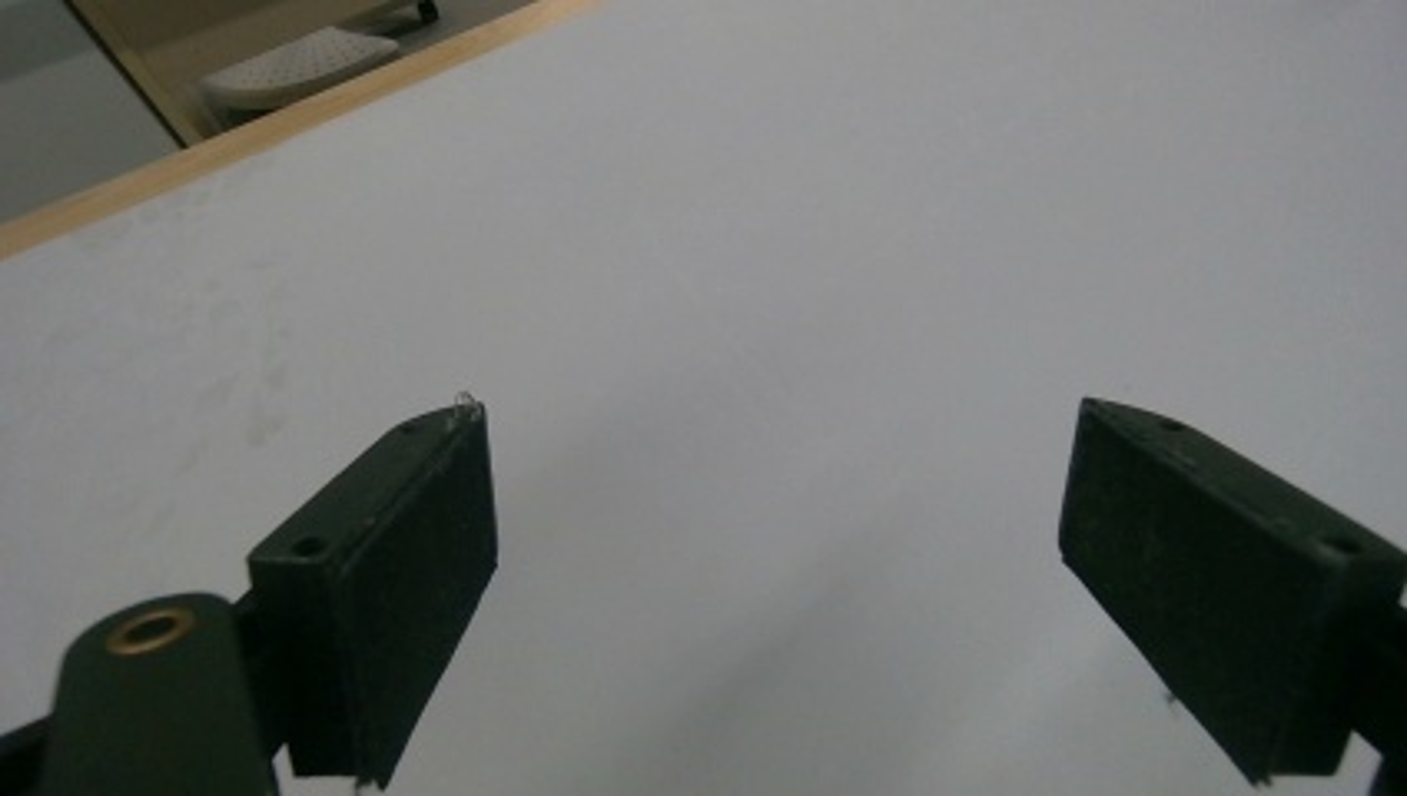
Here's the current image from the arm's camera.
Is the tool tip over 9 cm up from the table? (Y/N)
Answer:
N
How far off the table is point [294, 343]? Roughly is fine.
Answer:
about 0 cm
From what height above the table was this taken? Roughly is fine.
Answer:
about 16 cm
